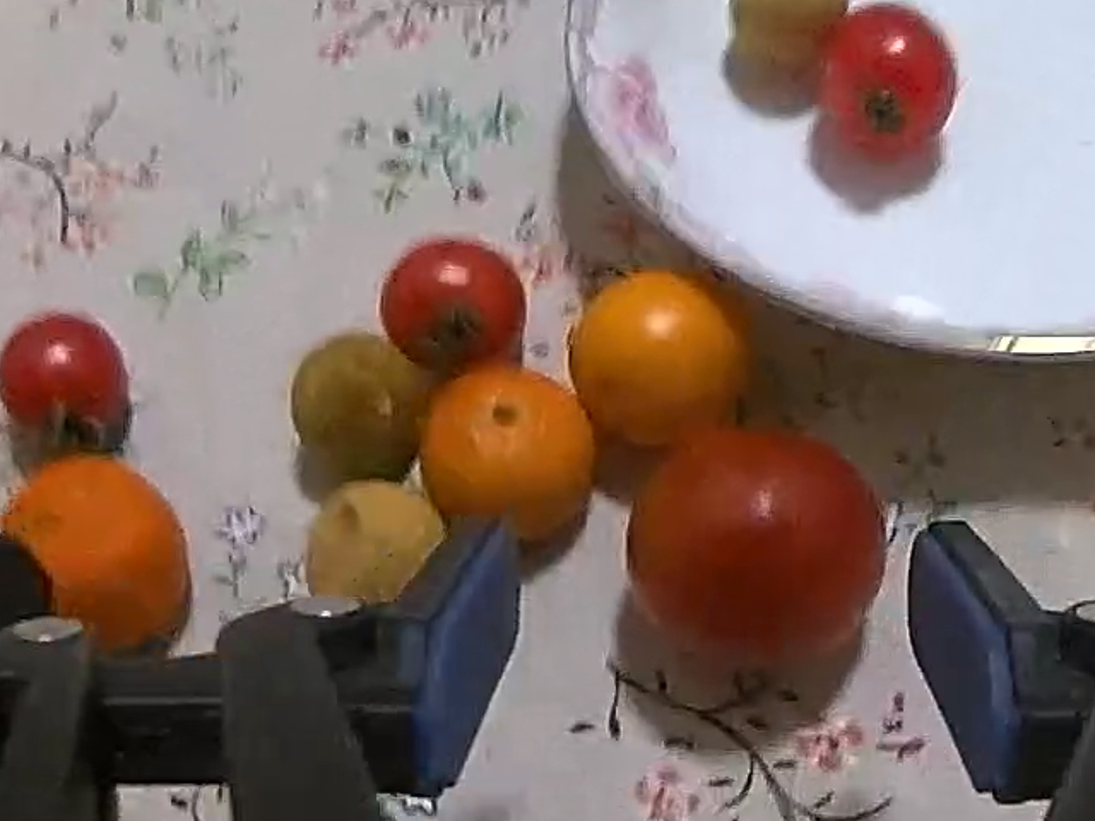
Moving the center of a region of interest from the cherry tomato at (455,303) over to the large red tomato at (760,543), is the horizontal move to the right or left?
right
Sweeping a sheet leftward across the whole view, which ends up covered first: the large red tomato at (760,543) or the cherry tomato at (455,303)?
the large red tomato
